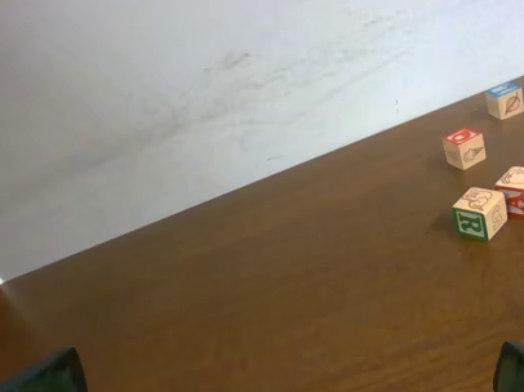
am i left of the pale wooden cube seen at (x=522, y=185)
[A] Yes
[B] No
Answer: [A] Yes
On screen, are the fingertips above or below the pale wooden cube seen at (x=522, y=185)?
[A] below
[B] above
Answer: [A] below
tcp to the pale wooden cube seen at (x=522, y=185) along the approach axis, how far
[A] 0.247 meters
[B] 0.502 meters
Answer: [A] 0.247 meters
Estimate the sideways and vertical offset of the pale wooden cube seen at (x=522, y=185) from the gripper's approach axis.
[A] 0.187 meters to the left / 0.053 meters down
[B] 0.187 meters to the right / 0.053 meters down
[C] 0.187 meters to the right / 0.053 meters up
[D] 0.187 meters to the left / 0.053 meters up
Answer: [B] 0.187 meters to the right / 0.053 meters down
